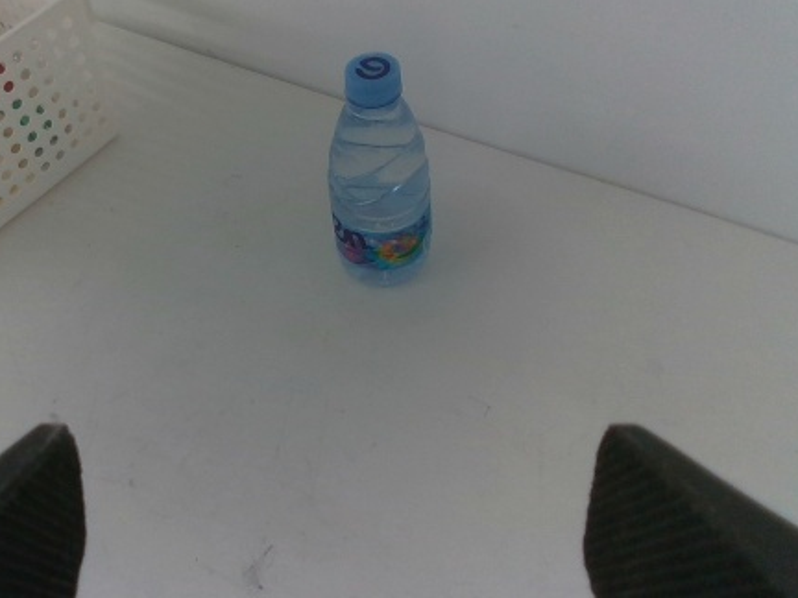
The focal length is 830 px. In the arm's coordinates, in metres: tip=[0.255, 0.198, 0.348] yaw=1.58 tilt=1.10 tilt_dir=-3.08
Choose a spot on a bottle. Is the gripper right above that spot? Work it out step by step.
Bottle: at (377, 172)
Going straight down, the gripper lands: below the picture
Offset right in the picture ~ 0.019 m
Offset up in the picture ~ 0.312 m
Picture right, in the arm's axes = (cos(yaw), sin(yaw)) = (cos(1.58), sin(1.58)) = (-0.009, 1.000)
Picture up, in the arm's axes = (-sin(yaw), cos(yaw)) = (-1.000, -0.009)
Move = offset right * picture right + offset up * picture up = 0.019 * (-0.009, 1.000) + 0.312 * (-1.000, -0.009) = (-0.312, 0.016) m
Goal = tip + move = (0.255, 0.198) + (-0.312, 0.016) = (-0.057, 0.214) m
Distance to move = sqrt((-0.312)**2 + 0.016**2) = 0.312 m
Lined up (within 0.02 m)? 0.312 >= 0.02, so no
